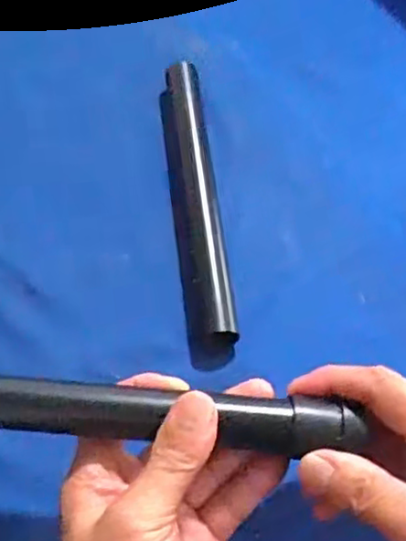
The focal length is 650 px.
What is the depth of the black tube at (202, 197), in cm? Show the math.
Edge pixels: (176, 62), (214, 333)
Physical span: about 18.5 cm
Apparent span = sqrt((214 - 176)^2 + (333 - 62)^2) = 274 px
Depth = focal length * physical span / apparent span = 650 * 18.5 / 274 = 43.9 cm
